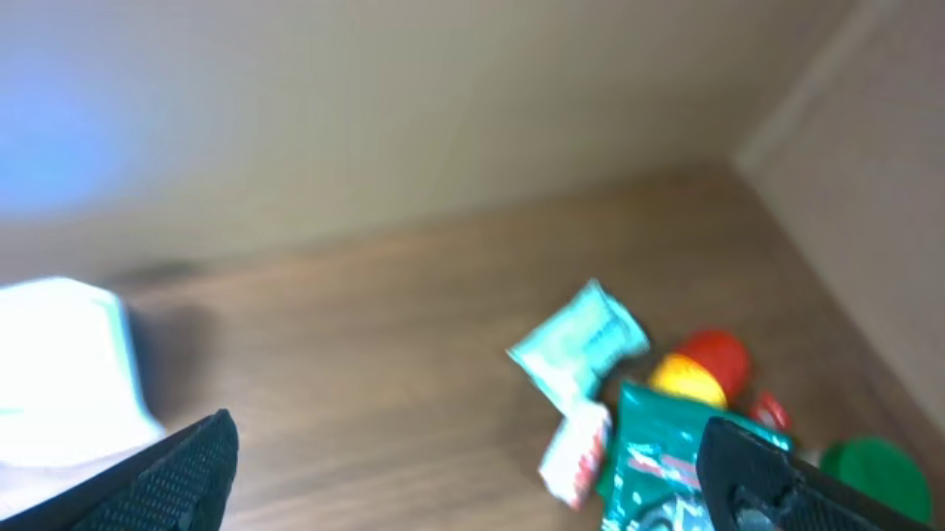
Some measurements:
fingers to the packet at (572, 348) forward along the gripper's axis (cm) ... 31.2
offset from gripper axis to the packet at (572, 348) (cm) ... 9.7 right / 19.2 down
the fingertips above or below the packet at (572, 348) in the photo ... below
